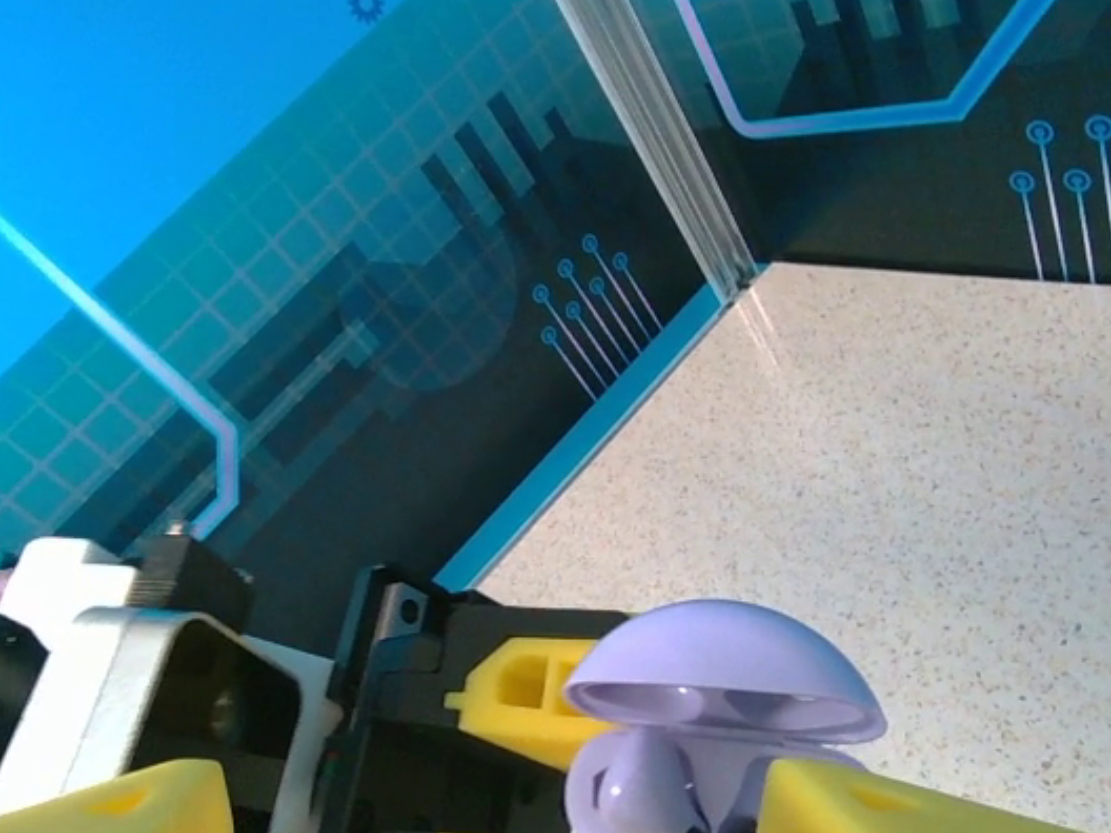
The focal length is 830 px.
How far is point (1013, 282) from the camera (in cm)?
64.7
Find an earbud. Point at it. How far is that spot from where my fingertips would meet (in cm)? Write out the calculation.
Where the fingertips would meet: at (492, 800), depth ≈ 9.3 cm
Earbud: at (642, 791), depth ≈ 12.3 cm
Forward = object depth - fingertip depth = 12.3 - 9.3 = 3.0 cm
Right of the fingertips ≈ 2.3 cm
Down from the fingertips ≈ 1.0 cm
Total distance = sqrt(forward^2 + right^2 + down^2) = sqrt(3.0^2 + 2.3^2 + 1.0^2) = 3.9 cm
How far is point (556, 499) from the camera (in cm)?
80.1
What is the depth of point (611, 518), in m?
0.740
